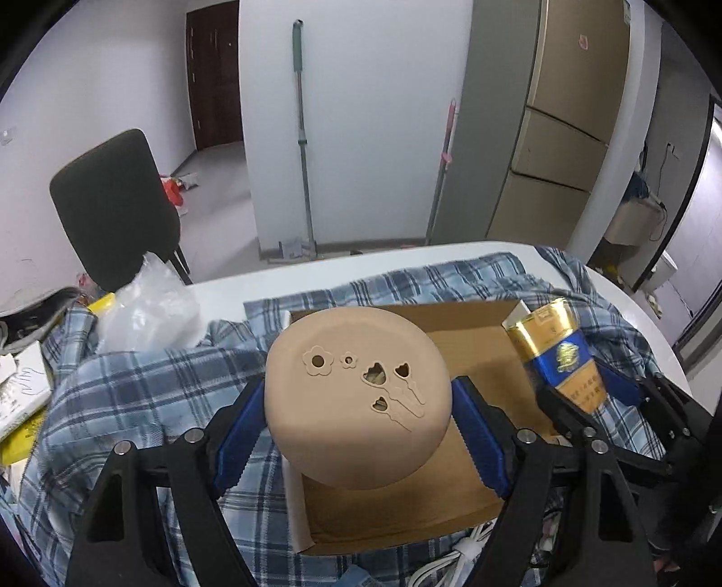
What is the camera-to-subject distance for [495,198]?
89.6 centimetres

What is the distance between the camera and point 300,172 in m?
1.105

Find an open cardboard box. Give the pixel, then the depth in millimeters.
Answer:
(460, 330), 274 millimeters

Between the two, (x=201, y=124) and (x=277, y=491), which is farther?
(x=201, y=124)

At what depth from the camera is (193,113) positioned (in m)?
2.474

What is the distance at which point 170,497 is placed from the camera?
0.138 m

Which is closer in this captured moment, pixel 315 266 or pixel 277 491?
pixel 277 491

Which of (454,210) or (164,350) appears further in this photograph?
(454,210)

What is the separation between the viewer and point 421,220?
1427 mm

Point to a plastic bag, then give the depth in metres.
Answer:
(145,312), 0.202 metres

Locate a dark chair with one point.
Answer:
(113, 208)

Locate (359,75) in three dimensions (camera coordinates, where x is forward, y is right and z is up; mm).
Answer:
(827, -4, 918)

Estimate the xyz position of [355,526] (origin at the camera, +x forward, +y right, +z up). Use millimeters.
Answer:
(150, -4, -156)

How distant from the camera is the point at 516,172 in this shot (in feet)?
2.523

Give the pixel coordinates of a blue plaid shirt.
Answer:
(136, 389)

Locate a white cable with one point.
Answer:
(460,551)

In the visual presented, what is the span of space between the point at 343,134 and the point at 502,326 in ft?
3.527

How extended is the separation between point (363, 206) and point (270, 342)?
119.2cm

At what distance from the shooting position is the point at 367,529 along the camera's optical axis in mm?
149

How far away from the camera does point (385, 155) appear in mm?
1123

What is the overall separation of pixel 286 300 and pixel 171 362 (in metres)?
0.135

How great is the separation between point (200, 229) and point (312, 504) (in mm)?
1971
